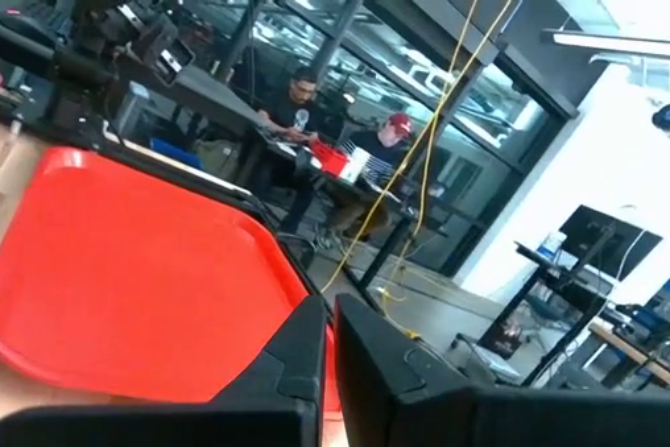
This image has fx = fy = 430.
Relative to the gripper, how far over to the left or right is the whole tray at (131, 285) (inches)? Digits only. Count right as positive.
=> -6.6
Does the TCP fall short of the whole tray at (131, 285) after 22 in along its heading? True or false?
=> false
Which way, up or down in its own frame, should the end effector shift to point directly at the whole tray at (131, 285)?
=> down
